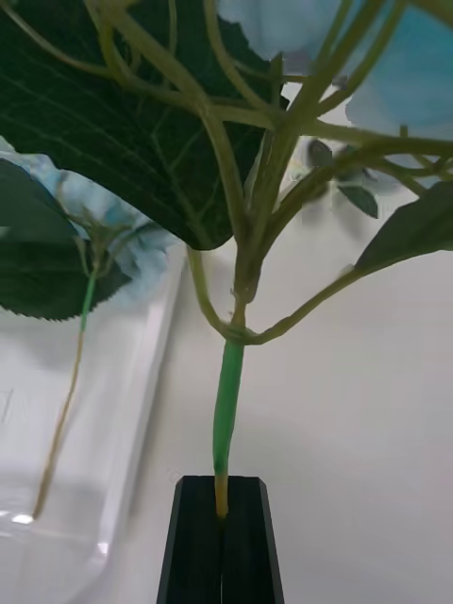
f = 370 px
- From the camera, how far is the spot at 302,233, in inches? Answer in JSON.
- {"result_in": 14.8}
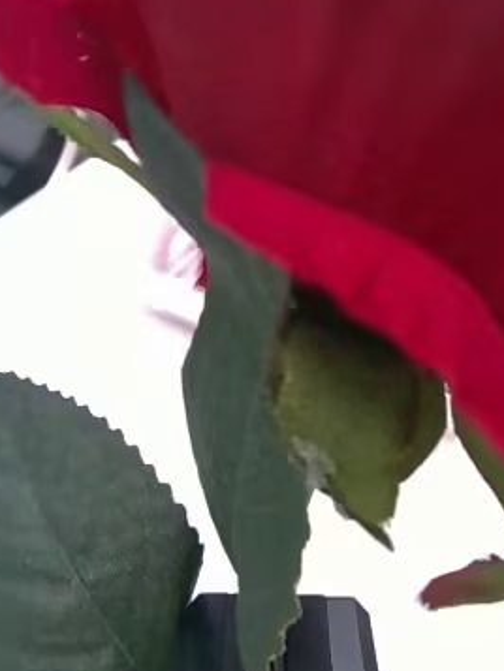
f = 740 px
- From the camera, how far is the spot at 350,576, in inches? Answer in JSON.
- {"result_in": 19.4}
